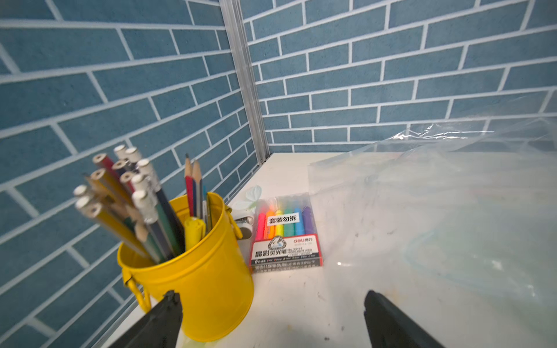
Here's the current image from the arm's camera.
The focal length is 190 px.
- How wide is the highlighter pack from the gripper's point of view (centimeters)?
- The estimated width of the highlighter pack is 9.5 cm.
